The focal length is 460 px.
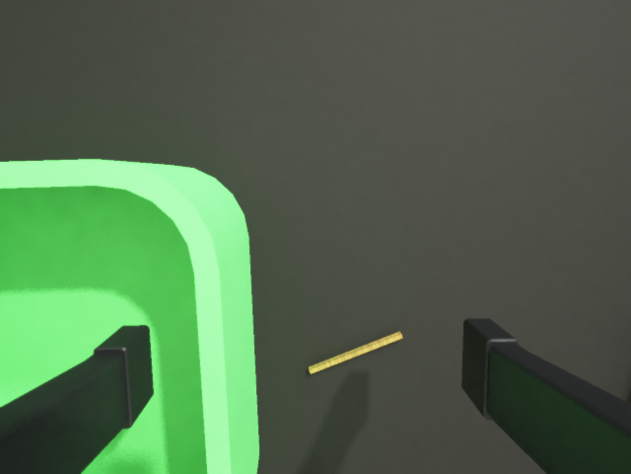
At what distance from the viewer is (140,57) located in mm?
204

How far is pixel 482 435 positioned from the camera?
0.232 metres

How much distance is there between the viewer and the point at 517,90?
0.210 m

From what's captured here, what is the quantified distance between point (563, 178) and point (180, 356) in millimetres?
200

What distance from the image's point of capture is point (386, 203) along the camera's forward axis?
0.707ft

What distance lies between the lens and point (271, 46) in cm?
20.5

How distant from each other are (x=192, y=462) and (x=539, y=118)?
0.767ft

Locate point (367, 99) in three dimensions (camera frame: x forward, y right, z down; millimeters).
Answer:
(209, 24, -63)

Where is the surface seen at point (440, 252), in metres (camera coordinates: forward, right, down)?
(0.219, 0.060, 0.007)

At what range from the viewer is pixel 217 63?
8.08 inches

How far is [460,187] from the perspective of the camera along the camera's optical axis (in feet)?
0.706

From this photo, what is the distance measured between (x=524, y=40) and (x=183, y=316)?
7.91 inches

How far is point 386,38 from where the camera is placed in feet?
0.674

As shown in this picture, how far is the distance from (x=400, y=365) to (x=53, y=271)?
17.0 centimetres

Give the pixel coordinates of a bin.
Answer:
(134,276)
